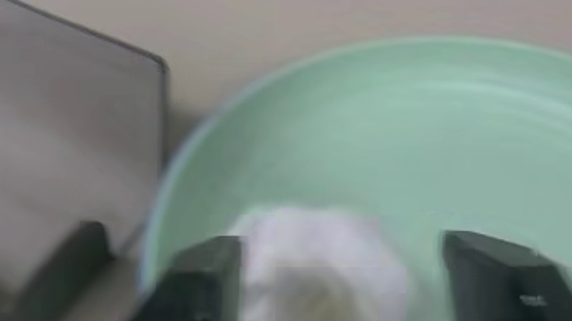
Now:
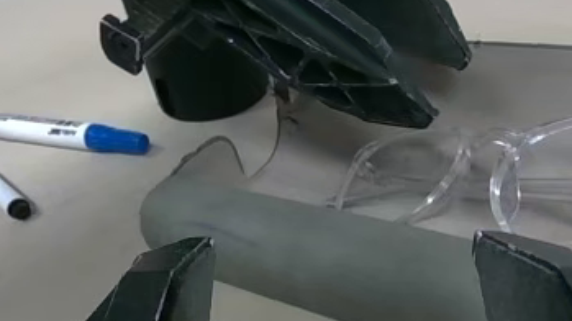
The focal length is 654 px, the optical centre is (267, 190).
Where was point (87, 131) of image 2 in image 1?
out of view
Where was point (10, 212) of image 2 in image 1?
out of view
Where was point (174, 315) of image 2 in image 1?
on the gripper
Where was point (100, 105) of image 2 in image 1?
out of view
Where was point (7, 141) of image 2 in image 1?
out of view
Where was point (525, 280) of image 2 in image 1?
on the gripper
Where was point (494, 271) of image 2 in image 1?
on the gripper
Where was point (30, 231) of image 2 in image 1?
out of view
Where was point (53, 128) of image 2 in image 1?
out of view
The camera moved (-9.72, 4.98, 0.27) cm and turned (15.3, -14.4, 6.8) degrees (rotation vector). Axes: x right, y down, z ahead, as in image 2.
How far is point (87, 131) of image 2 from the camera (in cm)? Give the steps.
In image 1: out of view, so can't triangulate
Estimated depth ≈ 29.7 cm
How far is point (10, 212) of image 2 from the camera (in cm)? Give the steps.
In image 1: out of view, so can't triangulate
Estimated depth ≈ 26.1 cm
